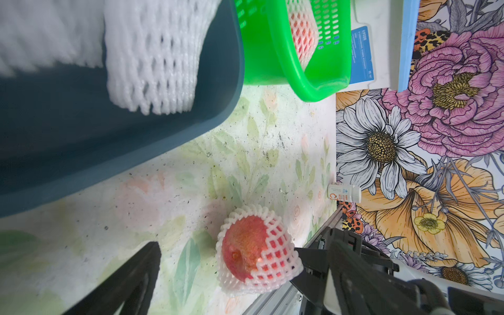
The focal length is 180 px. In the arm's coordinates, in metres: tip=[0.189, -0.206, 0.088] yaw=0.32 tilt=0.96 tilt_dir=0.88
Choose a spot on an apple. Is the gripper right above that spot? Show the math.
Apple: pixel (241, 252)
Where the gripper would land: (169, 215)
Error right in the image ≈ 0.045 m
Error up in the image ≈ -0.035 m
Image right, in the arm's axes = (cos(yaw), sin(yaw)) = (cos(0.32), sin(0.32)) = (0.949, 0.315)
Image up, in the arm's axes = (-sin(yaw), cos(yaw)) = (-0.315, 0.949)
Move = error right × image right + error up × image up = 0.045 × (0.949, 0.315) + (-0.035) × (-0.315, 0.949) = (0.054, -0.019) m
Goal = tip + move = (0.189, -0.206) + (0.054, -0.019) = (0.243, -0.225) m
Distance to move = √(0.054² + (-0.019)²) = 0.057 m
Lined up (within 0.02 m)? 0.057 ≥ 0.02, so no
